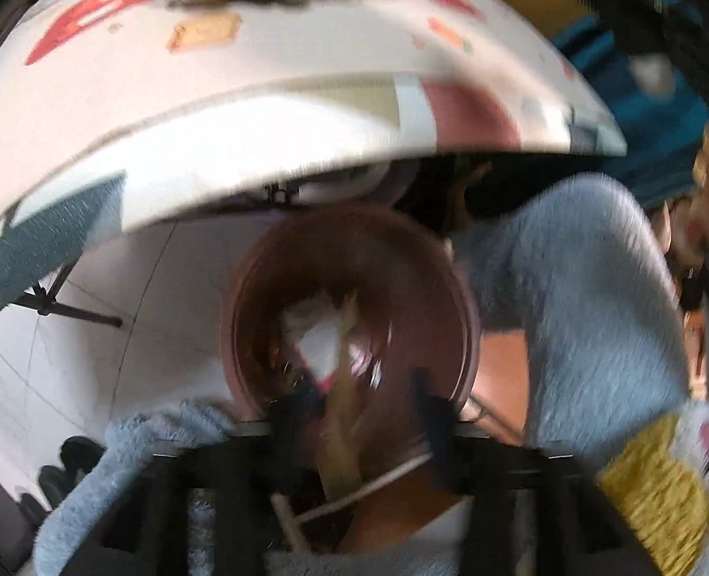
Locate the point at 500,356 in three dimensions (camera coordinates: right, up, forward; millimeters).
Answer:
(317, -146, 571)

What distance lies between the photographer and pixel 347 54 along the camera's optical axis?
4.76 inches

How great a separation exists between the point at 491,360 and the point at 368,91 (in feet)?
1.909

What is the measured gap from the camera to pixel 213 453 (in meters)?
0.063

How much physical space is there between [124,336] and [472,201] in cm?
88.8

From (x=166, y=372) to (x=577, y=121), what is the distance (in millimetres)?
755

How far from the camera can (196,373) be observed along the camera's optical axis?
502 mm

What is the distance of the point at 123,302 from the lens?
18.81 inches

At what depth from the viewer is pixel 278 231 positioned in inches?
10.01

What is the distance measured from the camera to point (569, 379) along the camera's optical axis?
189mm

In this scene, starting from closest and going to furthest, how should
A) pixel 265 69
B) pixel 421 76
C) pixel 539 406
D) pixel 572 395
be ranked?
pixel 265 69
pixel 421 76
pixel 572 395
pixel 539 406

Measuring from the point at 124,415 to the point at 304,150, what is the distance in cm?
64.3

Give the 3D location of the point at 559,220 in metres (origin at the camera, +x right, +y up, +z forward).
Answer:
(0.204, 0.070, 0.237)

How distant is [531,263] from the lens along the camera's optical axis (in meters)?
0.265

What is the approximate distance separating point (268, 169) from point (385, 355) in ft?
1.298

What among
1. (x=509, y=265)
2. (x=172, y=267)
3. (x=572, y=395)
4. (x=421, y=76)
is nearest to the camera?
(x=421, y=76)

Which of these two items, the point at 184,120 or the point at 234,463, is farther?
the point at 184,120

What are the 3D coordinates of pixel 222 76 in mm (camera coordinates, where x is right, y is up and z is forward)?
(-60, 97, 99)

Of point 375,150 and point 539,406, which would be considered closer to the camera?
point 375,150

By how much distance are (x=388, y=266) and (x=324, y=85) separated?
280 mm

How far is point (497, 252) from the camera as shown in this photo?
32.1 centimetres

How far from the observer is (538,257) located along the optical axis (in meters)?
0.256

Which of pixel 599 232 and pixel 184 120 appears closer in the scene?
pixel 184 120
